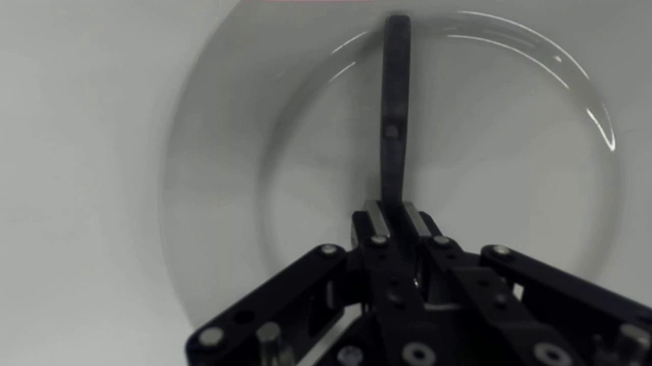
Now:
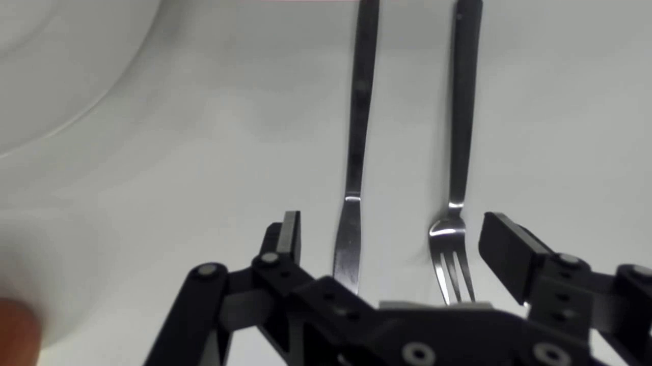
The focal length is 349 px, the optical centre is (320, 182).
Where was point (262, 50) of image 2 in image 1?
out of view
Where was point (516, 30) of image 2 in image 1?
out of view
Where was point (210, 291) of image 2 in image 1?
on the gripper
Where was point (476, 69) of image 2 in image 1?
out of view
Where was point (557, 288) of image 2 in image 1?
on the gripper
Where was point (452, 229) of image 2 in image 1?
out of view
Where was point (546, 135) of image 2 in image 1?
out of view
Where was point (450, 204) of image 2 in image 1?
out of view
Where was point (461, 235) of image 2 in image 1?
out of view
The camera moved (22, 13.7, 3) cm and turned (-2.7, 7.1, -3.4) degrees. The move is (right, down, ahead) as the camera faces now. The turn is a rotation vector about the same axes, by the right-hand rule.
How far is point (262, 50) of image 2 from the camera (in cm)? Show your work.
In image 1: out of view, so can't triangulate
Estimated depth ≈ 18.5 cm
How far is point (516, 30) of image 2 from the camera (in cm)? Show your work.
In image 1: out of view, so can't triangulate
Estimated depth ≈ 19.9 cm
